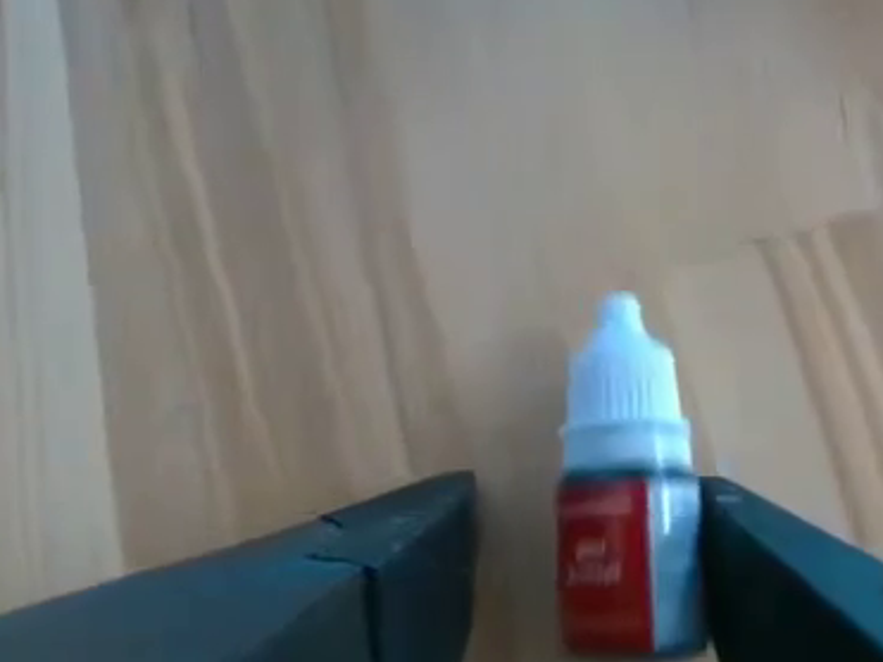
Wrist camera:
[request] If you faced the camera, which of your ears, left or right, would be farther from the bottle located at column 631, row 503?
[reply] right
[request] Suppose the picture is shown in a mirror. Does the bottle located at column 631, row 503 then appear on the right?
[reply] no
